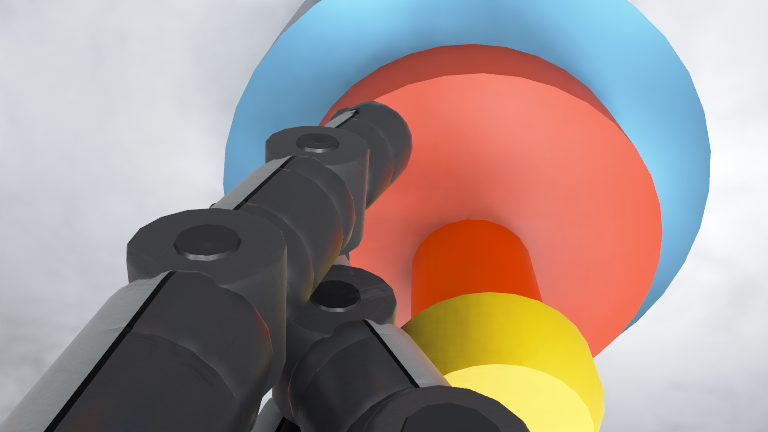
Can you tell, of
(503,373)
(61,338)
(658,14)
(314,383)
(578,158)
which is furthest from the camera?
(61,338)

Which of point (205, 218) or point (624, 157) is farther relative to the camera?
point (624, 157)

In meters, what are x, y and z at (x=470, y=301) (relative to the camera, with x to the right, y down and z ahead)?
(0.018, 0.018, 0.144)

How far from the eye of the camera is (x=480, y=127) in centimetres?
17.8

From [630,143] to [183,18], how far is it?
0.165 meters

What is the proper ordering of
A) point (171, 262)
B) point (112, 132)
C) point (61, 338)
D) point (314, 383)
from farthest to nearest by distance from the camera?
point (61, 338), point (112, 132), point (314, 383), point (171, 262)

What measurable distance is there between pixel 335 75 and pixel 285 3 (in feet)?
0.190

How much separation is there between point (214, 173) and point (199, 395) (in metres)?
0.234

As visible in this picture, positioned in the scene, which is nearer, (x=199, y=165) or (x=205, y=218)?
(x=205, y=218)

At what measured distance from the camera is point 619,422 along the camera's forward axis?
341 millimetres

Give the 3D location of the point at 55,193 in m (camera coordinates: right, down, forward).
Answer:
(-0.138, -0.009, 0.292)

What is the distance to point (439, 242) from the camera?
0.603ft

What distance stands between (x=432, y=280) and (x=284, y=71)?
84mm

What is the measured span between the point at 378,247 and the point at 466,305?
0.181 ft

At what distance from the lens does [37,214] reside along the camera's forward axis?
29.8 centimetres

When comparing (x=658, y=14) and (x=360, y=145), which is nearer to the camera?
(x=360, y=145)

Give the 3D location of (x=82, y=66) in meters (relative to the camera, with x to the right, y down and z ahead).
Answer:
(-0.115, -0.057, 0.266)

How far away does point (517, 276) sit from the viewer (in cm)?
16.8

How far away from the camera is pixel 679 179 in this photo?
223 millimetres

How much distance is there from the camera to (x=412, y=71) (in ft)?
0.620

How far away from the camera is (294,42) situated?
20.8cm

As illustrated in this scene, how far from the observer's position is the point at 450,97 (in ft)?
0.585

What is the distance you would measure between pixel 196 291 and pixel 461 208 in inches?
4.92
